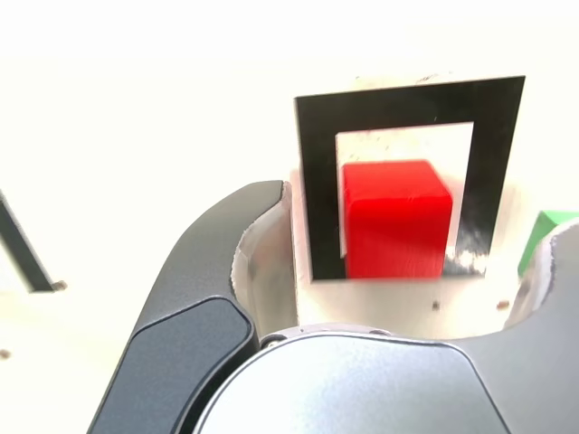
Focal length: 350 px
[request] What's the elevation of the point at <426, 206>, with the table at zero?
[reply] ~4.0 cm
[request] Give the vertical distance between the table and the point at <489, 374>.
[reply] ~12.8 cm
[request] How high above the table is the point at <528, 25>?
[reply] ~0.0 cm
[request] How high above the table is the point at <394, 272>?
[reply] ~4.1 cm
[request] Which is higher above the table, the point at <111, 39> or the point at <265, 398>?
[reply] The point at <265, 398>
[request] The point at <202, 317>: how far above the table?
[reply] ~11.6 cm
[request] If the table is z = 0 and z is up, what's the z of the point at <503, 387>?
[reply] ~13.0 cm
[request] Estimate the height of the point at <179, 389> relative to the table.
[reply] ~13.0 cm
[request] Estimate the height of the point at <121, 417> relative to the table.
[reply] ~13.5 cm
